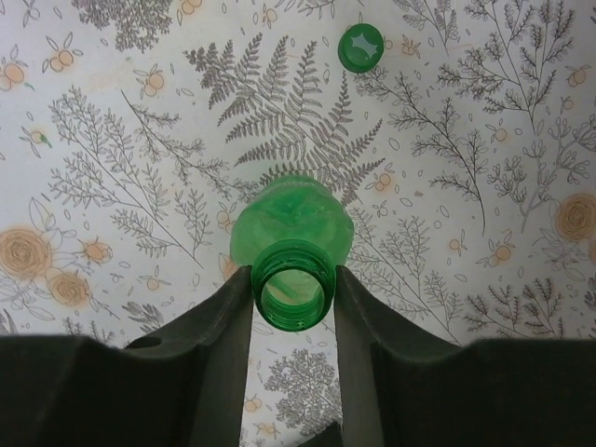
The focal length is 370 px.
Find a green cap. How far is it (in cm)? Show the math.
Position in the image: (360, 48)
Edge pixels: (345, 32), (376, 63)
Size in the image = sqrt((376 - 345)^2 + (63 - 32)^2) = 44 px
True size: about 2.9 cm
Depth = focal length * true size / size in the image = 370 * 2.9 / 44 = 24.4 cm
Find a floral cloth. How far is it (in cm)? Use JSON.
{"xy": [152, 114], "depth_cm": 25.6}
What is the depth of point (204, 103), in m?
0.257
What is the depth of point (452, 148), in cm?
27.4
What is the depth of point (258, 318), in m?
0.296
